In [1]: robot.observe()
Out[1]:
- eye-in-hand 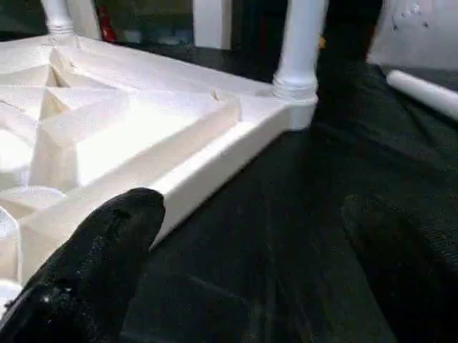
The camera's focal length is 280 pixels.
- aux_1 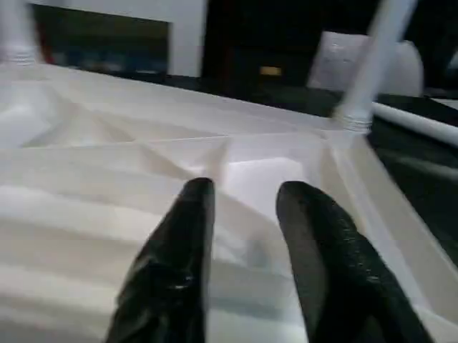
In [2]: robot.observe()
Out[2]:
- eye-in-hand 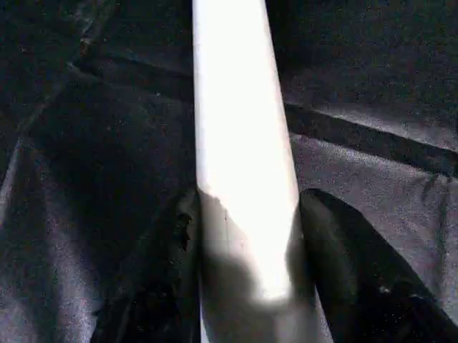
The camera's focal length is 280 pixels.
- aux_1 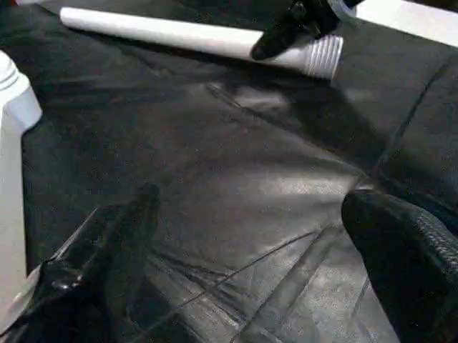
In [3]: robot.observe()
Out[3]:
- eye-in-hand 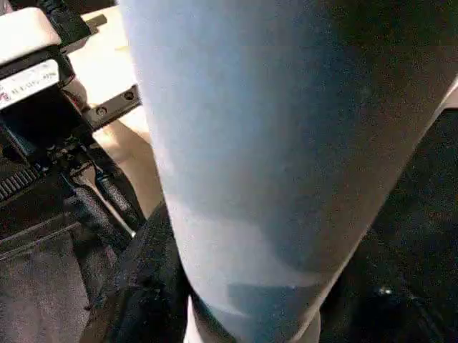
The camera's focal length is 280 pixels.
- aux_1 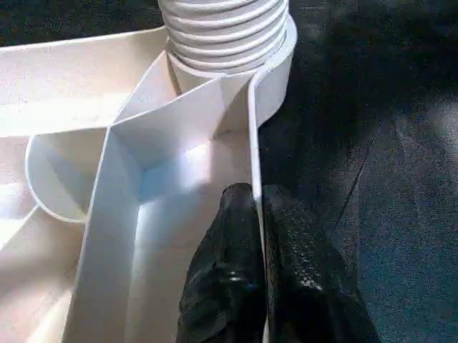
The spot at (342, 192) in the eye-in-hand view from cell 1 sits 298 millimetres from the camera.
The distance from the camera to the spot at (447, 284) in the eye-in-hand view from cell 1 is 59 millimetres.
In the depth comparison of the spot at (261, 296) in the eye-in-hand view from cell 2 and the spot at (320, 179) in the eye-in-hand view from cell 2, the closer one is the spot at (261, 296) in the eye-in-hand view from cell 2.
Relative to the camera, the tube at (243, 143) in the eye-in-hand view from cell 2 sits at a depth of 103 millimetres.
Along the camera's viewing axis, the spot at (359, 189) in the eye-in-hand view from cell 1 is 303 millimetres out.
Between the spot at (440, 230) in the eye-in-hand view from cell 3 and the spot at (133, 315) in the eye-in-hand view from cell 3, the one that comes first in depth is the spot at (133, 315) in the eye-in-hand view from cell 3.
